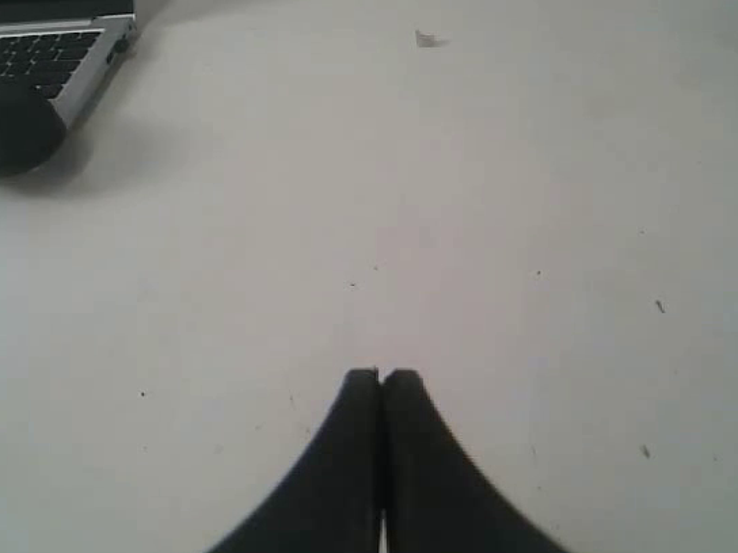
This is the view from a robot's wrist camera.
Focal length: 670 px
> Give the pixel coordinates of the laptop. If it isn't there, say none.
column 37, row 26
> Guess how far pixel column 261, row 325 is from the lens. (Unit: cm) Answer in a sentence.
Relative to the camera, pixel column 261, row 325 sits at a depth of 30.4 cm.
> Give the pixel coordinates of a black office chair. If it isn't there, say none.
none
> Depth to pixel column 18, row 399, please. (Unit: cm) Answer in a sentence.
The depth at pixel column 18, row 399 is 28.3 cm.
